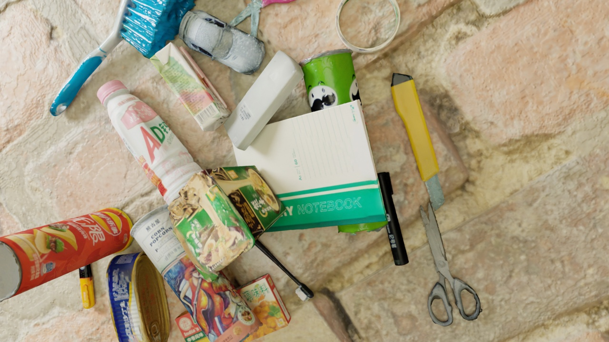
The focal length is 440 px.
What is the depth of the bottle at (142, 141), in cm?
61.7
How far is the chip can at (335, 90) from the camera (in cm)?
57.6
